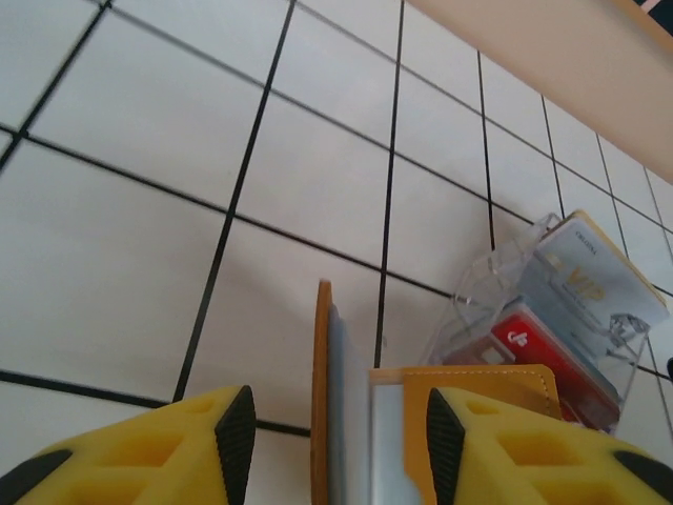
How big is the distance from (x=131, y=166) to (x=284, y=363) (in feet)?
0.408

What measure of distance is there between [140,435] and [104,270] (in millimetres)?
134

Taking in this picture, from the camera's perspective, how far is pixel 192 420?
7.4cm

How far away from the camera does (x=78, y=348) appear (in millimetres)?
167

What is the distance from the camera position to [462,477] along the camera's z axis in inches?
2.78

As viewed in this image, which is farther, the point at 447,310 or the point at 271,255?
the point at 447,310

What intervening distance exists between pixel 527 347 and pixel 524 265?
5.3 cm

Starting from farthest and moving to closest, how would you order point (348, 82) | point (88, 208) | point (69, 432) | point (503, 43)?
point (503, 43), point (348, 82), point (88, 208), point (69, 432)

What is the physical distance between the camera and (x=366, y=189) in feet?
0.923

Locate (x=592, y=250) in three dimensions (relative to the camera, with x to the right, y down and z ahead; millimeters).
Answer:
(156, -2, 249)

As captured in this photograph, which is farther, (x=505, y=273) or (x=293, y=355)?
(x=505, y=273)

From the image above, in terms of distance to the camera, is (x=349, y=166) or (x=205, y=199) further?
(x=349, y=166)

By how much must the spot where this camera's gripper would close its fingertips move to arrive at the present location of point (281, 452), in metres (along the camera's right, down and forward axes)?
(-0.026, 0.057, 0.097)

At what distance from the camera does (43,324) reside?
0.165 m

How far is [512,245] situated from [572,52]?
11.64 inches

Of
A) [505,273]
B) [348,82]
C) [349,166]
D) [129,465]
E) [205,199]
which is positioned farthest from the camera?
[348,82]

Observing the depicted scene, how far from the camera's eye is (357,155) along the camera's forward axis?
289mm

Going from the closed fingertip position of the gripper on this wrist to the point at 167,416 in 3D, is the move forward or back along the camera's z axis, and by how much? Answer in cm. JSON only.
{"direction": "back", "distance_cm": 1.8}

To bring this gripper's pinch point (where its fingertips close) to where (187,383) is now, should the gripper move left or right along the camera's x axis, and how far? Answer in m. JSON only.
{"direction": "left", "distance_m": 0.066}

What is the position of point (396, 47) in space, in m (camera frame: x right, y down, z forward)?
(0.055, -0.183, 0.365)

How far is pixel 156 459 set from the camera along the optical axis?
0.071 meters

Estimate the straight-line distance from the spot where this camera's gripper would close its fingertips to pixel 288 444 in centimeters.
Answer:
11.6

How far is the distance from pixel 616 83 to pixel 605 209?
0.147 meters

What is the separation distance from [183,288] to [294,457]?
0.094 metres

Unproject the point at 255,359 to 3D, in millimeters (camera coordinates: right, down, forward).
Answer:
(-38, 50, 201)

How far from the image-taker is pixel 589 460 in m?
0.060

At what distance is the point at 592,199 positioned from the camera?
0.441 metres
